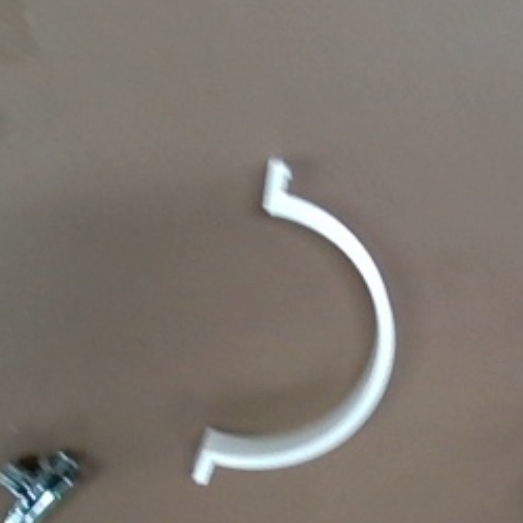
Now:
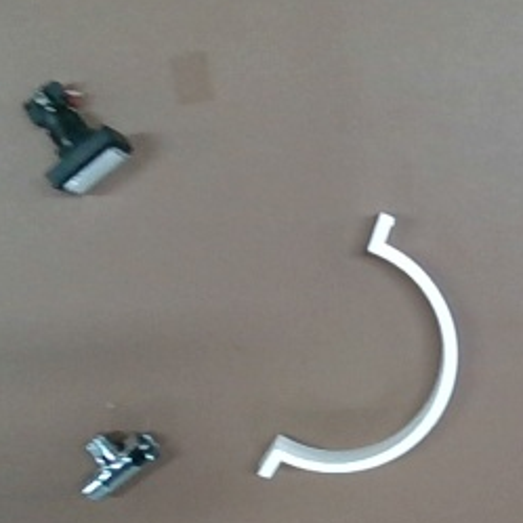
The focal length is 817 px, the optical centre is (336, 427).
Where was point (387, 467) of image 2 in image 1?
[337, 451]
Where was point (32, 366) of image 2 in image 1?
out of view
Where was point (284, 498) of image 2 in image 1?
[229, 500]
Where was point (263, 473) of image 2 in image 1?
[198, 479]
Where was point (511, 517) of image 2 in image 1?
[485, 476]
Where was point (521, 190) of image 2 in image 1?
[438, 102]
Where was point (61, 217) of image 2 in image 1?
out of view
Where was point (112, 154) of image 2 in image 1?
out of view
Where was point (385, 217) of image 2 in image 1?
[276, 165]
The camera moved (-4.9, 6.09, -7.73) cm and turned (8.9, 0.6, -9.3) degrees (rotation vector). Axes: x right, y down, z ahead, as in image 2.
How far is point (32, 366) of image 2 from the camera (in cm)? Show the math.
Same point in image 1: out of view, so can't triangulate
Depth: about 56.3 cm
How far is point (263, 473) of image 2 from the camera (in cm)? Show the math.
Same point in image 1: (198, 479)
Lens distortion: small
Corrected for the turn = (198, 479) rotated by (-8.9, -0.6, 9.3) degrees = (169, 584)
Shift in y = 584 - 473 = 111 px
Pixels from centre = 584 - 427 = 157 px
Depth = (focal length * move down - pixels from centre * move ahead) / shift = (817 * 6.09 - 157 * (-7.73)) / 111 = (4975.53 - (-1213.61)) / 111 = 6189.14 / 111 = 55.8 cm
